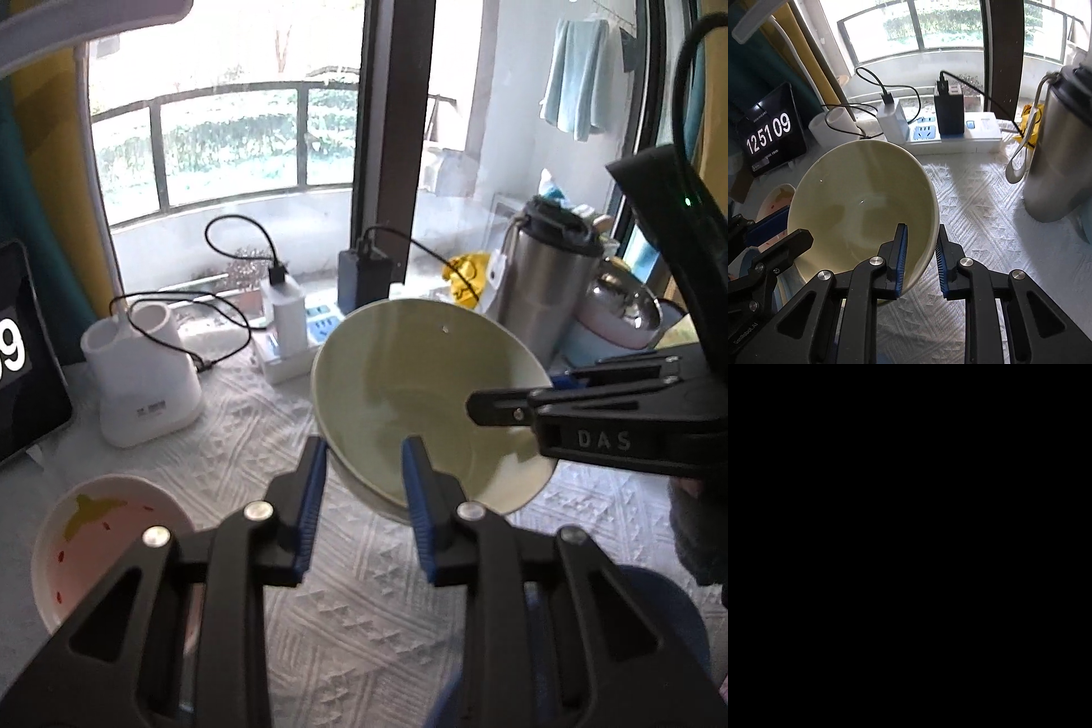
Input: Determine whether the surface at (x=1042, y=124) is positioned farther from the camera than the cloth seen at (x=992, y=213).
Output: Nope.
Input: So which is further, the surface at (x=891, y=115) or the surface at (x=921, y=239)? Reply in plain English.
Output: The surface at (x=891, y=115) is the farther one.
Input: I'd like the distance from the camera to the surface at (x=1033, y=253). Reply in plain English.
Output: 149 mm.
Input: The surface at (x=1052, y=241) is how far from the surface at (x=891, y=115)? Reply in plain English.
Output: My estimate is 266 mm.
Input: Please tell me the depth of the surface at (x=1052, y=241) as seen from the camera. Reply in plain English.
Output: It's roughly 146 mm from the lens.
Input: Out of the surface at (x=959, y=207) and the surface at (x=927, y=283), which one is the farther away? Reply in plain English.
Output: The surface at (x=959, y=207) lies farther out.
